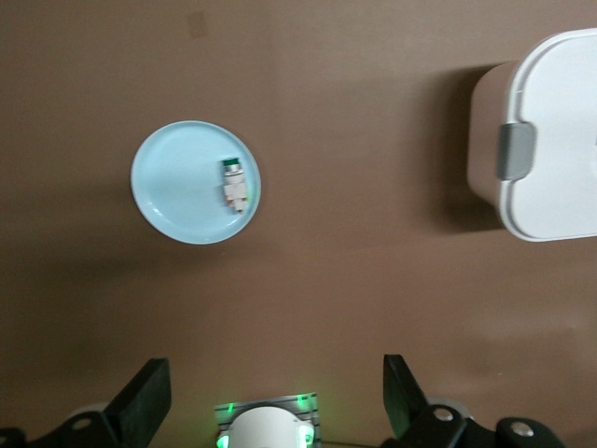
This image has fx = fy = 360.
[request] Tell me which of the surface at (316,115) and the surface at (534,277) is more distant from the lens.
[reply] the surface at (534,277)
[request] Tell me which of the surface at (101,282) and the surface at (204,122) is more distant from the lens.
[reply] the surface at (101,282)
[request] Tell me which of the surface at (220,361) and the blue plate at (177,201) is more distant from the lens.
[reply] the surface at (220,361)
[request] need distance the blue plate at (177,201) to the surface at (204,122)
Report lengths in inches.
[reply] 4.9 inches
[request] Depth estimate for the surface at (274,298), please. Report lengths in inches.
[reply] 24.4 inches
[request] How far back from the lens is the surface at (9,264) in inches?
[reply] 22.2 inches
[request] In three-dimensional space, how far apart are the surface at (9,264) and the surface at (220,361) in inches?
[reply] 14.7 inches
